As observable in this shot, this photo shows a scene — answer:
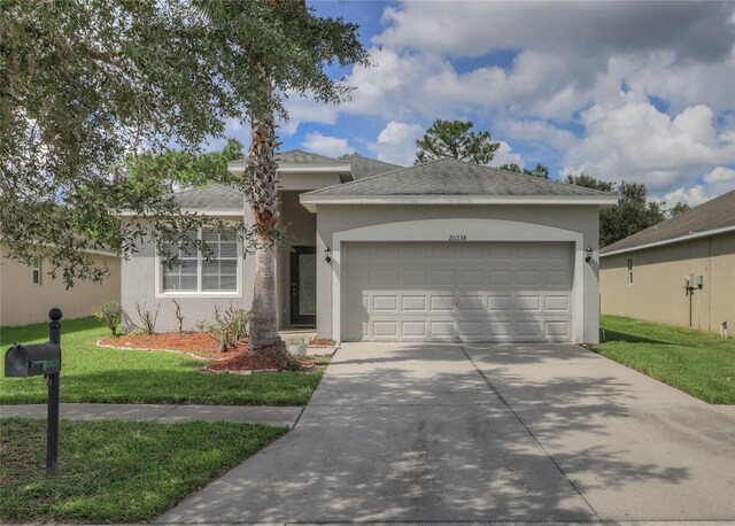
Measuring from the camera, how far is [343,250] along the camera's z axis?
12656 mm

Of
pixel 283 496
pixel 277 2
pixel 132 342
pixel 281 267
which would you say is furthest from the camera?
pixel 281 267

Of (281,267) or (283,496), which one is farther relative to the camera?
(281,267)

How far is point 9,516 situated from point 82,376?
5.34 metres

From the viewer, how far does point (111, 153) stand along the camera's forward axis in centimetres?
573

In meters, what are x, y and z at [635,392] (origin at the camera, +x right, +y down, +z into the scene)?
(3.87, 1.86, 7.83)

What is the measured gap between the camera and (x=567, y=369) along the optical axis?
954 cm

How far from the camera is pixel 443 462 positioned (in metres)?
4.98

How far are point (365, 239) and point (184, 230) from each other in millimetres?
7029

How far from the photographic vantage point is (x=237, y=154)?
3678 centimetres

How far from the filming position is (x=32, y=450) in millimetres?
5156

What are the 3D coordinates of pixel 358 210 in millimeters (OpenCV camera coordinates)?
(-199, -1205, 12516)

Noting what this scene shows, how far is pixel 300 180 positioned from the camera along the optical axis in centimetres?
1420

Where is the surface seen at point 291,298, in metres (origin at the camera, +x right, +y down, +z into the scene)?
(-2.23, 1.02, 15.85)

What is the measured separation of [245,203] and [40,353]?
10046 millimetres

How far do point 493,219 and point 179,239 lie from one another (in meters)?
8.38

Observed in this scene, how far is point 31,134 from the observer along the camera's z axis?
5387mm

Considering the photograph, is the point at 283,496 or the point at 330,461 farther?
the point at 330,461

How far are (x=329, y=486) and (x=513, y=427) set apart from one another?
253 centimetres

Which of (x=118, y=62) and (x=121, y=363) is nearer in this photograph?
(x=118, y=62)

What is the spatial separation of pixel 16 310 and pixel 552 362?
1665 centimetres

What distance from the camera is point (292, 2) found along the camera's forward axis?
8117 millimetres

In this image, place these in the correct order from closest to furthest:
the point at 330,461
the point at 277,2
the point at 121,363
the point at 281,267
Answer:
the point at 330,461
the point at 277,2
the point at 121,363
the point at 281,267
